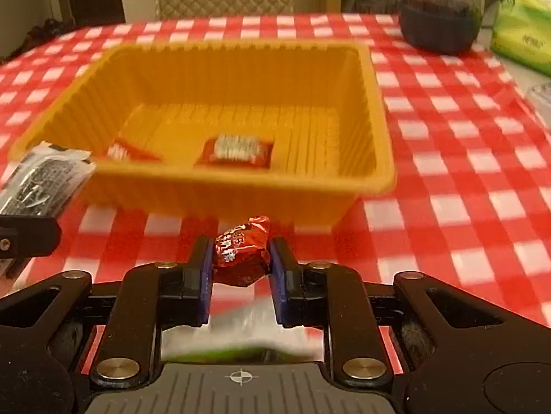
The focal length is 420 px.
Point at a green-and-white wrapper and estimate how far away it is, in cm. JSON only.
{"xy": [241, 336], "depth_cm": 20.1}
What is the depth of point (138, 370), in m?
0.056
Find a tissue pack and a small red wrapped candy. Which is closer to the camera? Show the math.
Tissue pack: at (530, 33), depth ≈ 48.2 cm
Small red wrapped candy: at (240, 252), depth ≈ 13.0 cm
Depths: 13.0 < 48.2
Closer: small red wrapped candy
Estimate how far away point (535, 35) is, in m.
0.476
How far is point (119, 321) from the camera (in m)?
0.070
